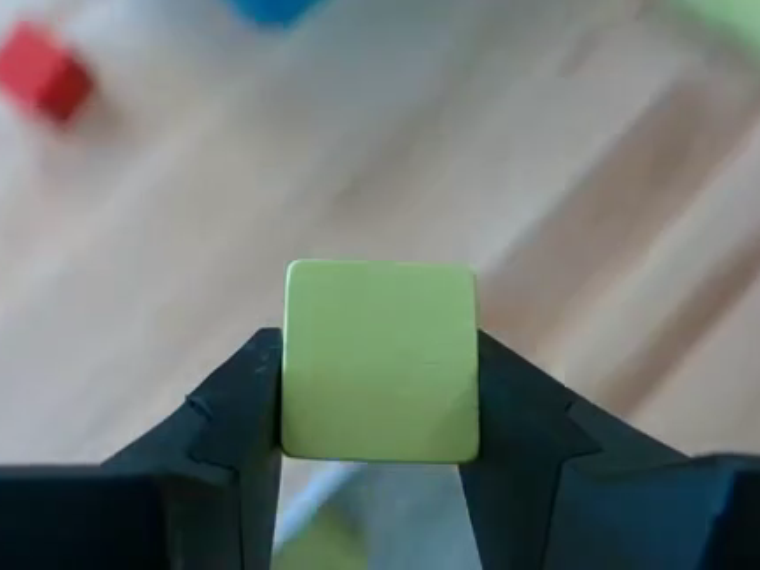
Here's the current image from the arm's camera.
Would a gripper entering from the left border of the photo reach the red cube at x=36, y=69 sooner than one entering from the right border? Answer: yes
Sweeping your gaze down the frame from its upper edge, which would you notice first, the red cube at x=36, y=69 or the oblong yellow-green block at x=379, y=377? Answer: the red cube
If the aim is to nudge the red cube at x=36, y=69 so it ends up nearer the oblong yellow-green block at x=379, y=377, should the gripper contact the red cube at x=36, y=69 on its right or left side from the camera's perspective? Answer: left
